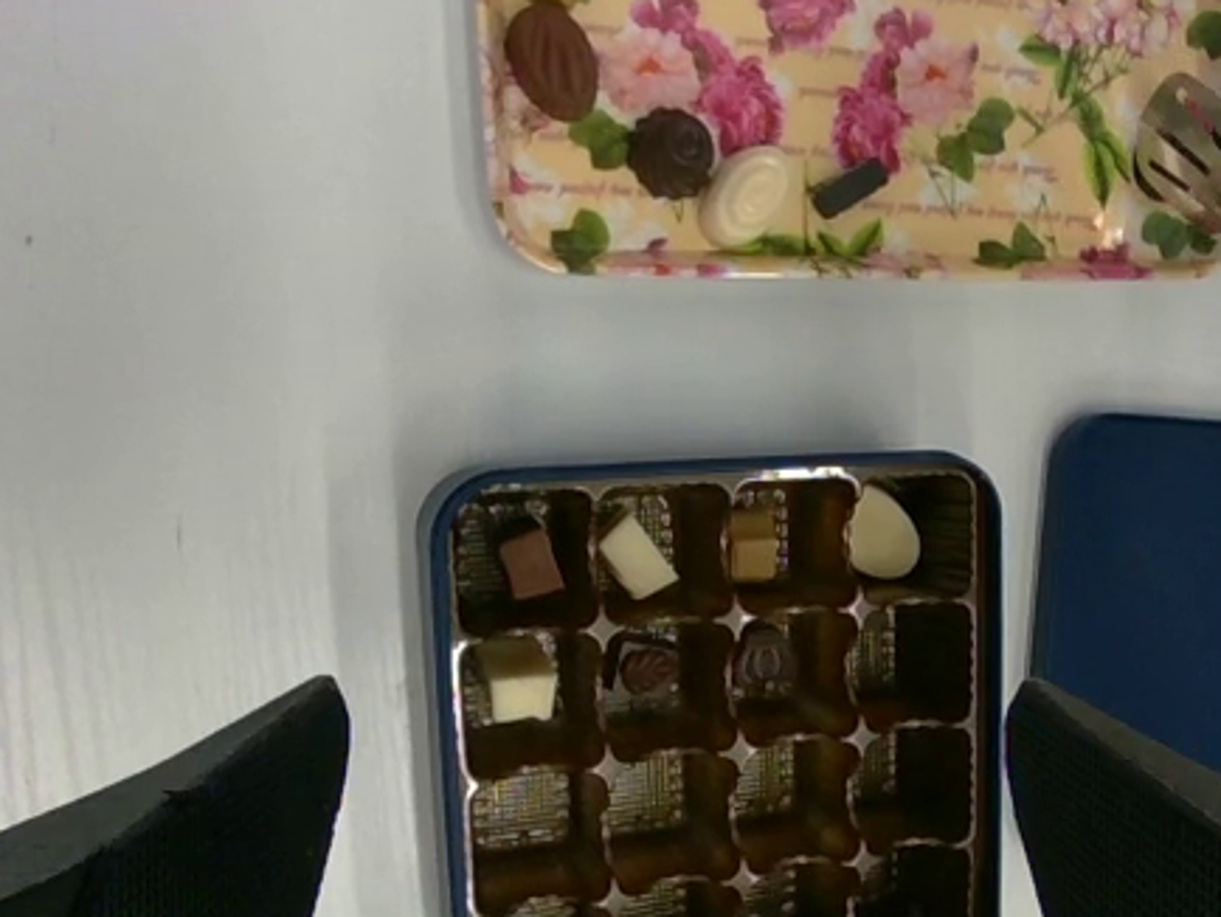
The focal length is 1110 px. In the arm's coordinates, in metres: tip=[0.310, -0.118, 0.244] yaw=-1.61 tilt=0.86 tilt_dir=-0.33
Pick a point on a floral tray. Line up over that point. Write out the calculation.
Floral tray: at (974, 43)
Spot straight below the gripper: (475, 599)
Gap right in the picture ≈ 0.182 m
Gap up in the picture ≈ 0.196 m
Picture right, in the arm's axes = (cos(yaw), sin(yaw)) = (cos(-1.61), sin(-1.61)) = (-0.039, -0.999)
Picture up, in the arm's axes = (-sin(yaw), cos(yaw)) = (0.999, -0.039)
Move = gap right * picture right + gap up * picture up = 0.182 * (-0.039, -0.999) + 0.196 * (0.999, -0.039) = (0.189, -0.189) m
Goal = tip + move = (0.310, -0.118) + (0.189, -0.189) = (0.499, -0.307) m
Length of the move = sqrt(0.189^2 + (-0.189)^2) = 0.267 m
Already lined up (within 0.02 m)? 0.267 >= 0.02, so no
